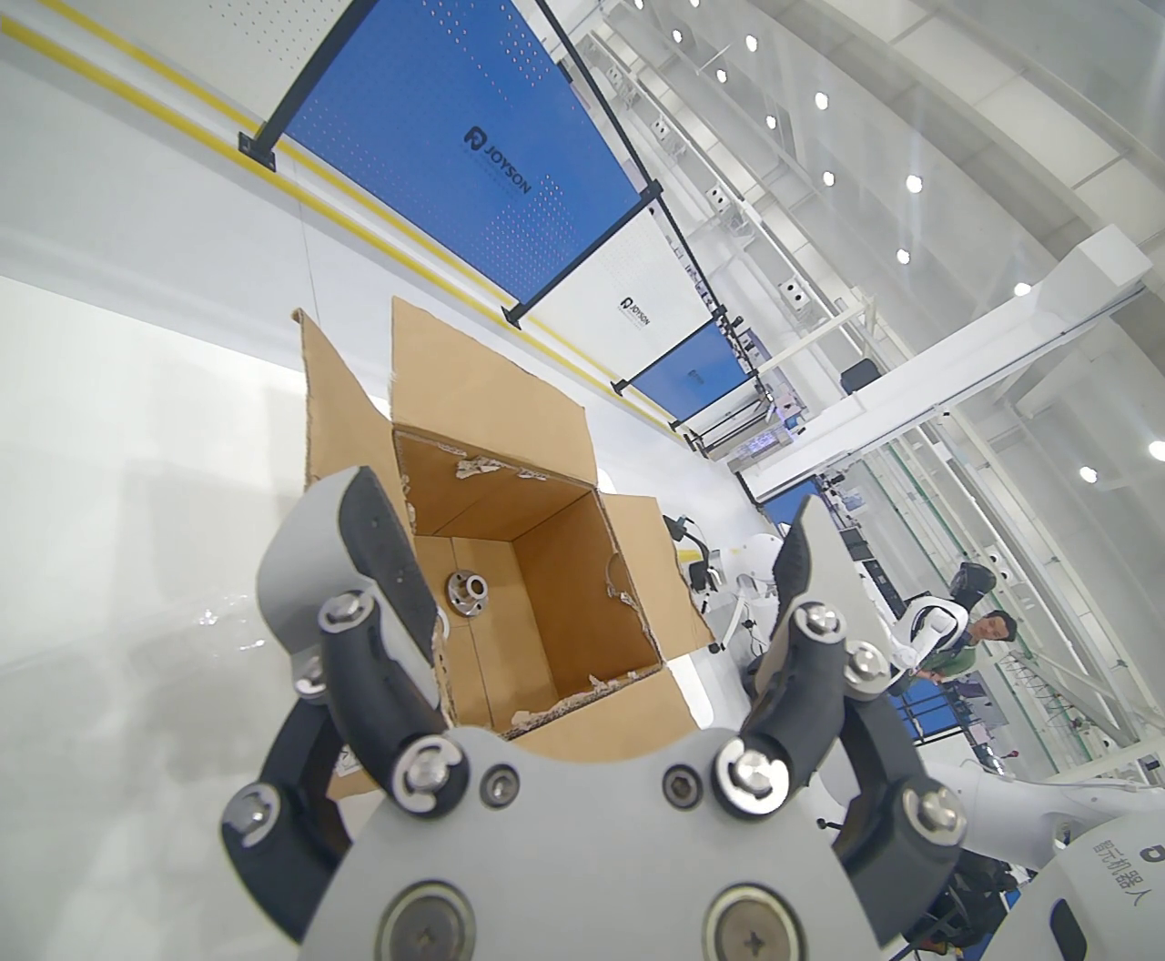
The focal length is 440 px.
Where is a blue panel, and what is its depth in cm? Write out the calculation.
Position in the image: (456, 156)
Edges: (350, 30), (609, 235)
Size in pixels = √((609 - 350)² + (235 - 30)²) = 330 px
Real size ≈ 142.5 cm
Depth = focal length × real size / size in pixels = 440 × 142.5 / 330 = 190.0 cm
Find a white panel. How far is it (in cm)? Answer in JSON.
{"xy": [626, 299], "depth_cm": 297.0}
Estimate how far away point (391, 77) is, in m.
1.534
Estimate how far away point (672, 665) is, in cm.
84.6
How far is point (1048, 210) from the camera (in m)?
3.838
